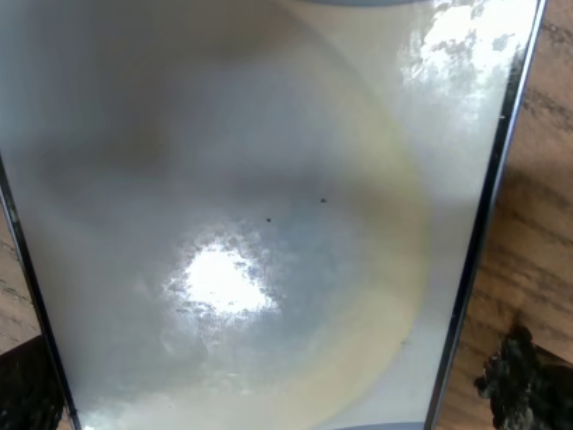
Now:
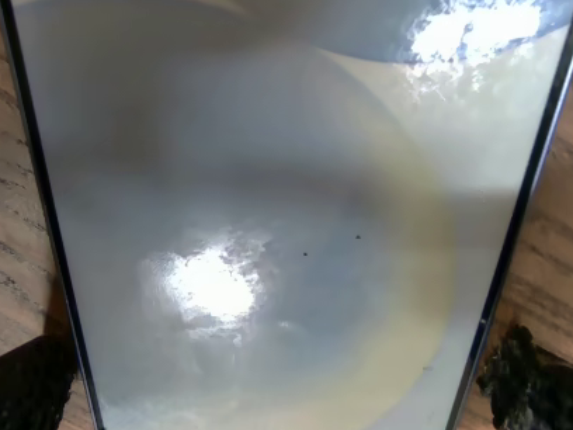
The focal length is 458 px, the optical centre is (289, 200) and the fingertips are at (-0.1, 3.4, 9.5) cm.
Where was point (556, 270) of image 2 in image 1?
[542, 238]
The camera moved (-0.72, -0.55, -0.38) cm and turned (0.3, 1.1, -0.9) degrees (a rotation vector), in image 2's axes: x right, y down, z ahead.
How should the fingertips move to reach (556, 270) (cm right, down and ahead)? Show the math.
In image 1: (542, 238)
Lens distortion: small
Corrected for the turn = (542, 238) rotated by (-0.3, -1.1, 0.9) degrees = (530, 244)
Disparity in x = 530 − 556 = -26 px
Pixels from centre = 530 − 289 = 241 px
Depth = (focal length × move right − pixels from centre × move ahead) / disparity = (458 × (-0.72) − 241 × (-0.38)) / (-26) = (-329.76 − (-91.58)) / (-26) = -238.18 / (-26) = 9.2 cm
Right of the camera = (x − centre x) × depth / focal length = (556 − 289) × 9.2 / 458 = 5.4 cm
Down from the camera = (y − centre y) × depth / focal length = (270 − 200) × 9.2 / 458 = 1.4 cm
From the fingertips = (right, down, depth) − fingertips = (5.4, 1.4, 9.2) − (-0.1, 3.4, 9.5) = (5.5, -2.0, -0.3) cm
Between the fingers? no
